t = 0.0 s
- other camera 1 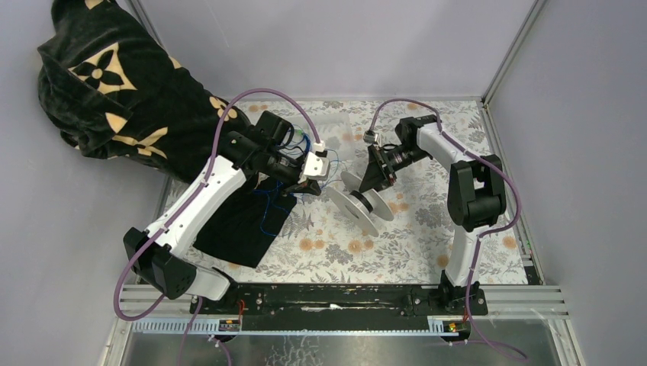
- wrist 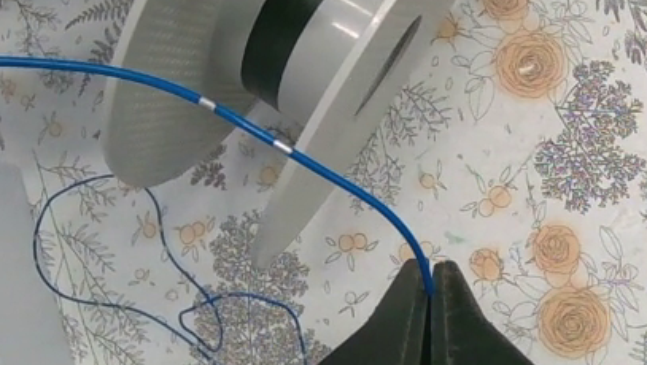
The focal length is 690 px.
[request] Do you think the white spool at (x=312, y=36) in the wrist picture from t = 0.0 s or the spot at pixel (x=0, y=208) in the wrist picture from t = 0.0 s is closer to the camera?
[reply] The white spool at (x=312, y=36) in the wrist picture from t = 0.0 s is closer to the camera.
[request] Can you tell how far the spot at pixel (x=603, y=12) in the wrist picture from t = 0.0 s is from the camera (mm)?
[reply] I'd say 368 millimetres.
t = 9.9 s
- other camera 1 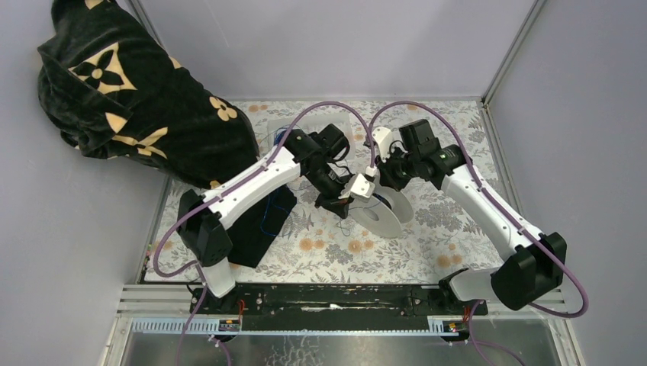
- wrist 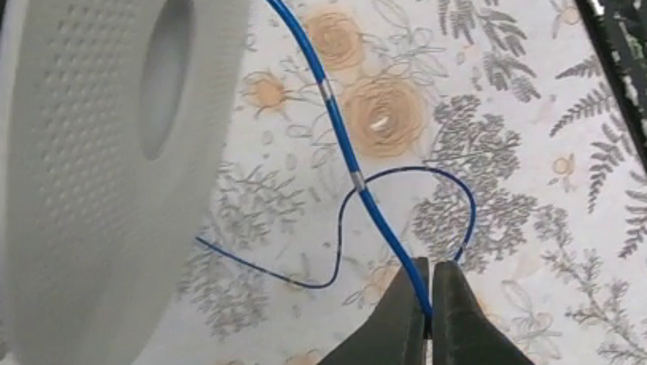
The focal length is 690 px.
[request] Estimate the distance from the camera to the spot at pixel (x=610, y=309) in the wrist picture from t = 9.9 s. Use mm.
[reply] Somewhere near 327 millimetres.
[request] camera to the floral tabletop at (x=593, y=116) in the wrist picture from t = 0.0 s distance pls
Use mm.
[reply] Depth: 365 millimetres.
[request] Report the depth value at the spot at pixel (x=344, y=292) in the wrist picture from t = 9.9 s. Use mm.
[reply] Close to 333 millimetres.
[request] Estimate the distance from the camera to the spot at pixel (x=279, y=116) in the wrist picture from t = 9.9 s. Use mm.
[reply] 328 millimetres.
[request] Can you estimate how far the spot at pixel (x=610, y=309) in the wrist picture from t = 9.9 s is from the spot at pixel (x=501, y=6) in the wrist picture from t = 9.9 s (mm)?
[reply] Close to 160 millimetres.
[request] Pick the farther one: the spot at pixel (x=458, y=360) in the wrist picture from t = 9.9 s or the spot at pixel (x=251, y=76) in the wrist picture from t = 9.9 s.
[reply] the spot at pixel (x=251, y=76) in the wrist picture from t = 9.9 s
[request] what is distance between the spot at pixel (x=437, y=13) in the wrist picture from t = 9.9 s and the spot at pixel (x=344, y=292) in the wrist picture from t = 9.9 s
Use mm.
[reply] 141 millimetres
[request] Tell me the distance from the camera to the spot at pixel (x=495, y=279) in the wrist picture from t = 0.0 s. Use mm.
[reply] 374 millimetres.
